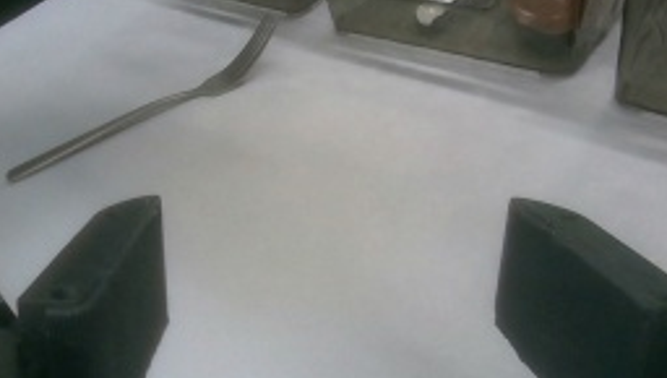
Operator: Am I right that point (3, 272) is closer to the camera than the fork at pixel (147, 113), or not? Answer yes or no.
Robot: yes
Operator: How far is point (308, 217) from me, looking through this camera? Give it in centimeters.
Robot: 25.5 cm
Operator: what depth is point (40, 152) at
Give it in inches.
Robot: 13.6 in
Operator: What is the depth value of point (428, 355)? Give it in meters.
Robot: 0.198 m
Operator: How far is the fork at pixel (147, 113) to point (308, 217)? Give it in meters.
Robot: 0.153 m
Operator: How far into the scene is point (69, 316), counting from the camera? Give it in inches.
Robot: 2.5 in
